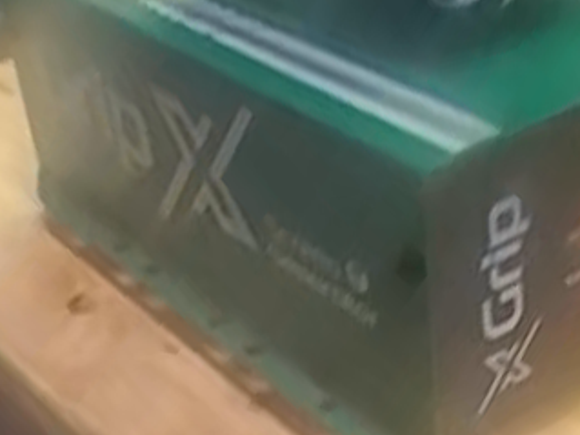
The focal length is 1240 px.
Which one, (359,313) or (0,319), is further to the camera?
(0,319)

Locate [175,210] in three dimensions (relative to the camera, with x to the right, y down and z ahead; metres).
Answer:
(-0.034, -0.002, 0.369)

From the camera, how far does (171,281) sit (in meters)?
0.385

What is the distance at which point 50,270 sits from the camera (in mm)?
423

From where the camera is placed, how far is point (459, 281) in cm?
28.6

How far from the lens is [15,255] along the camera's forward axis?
0.433m

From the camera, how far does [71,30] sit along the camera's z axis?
394 millimetres

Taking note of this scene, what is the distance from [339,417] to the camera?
0.323m

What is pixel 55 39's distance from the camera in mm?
405

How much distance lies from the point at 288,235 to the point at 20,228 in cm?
16.4

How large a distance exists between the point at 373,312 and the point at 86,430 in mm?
100

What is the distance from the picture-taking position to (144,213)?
0.387 metres

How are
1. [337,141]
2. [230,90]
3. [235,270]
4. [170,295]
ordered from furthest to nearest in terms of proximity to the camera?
[170,295] → [235,270] → [230,90] → [337,141]

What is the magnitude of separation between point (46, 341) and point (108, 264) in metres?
0.042

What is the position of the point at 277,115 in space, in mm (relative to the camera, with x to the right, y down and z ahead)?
(-3, -24, 296)

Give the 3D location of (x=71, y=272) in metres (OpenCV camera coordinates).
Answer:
(-0.074, 0.019, 0.421)

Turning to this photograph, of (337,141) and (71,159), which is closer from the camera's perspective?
(337,141)

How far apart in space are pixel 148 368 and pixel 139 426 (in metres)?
0.029

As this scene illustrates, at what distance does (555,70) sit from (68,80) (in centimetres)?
17.2

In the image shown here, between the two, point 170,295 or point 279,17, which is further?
point 170,295

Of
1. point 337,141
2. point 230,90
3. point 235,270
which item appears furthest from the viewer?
point 235,270

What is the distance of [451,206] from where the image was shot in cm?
27.6

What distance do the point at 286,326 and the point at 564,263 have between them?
8.5cm
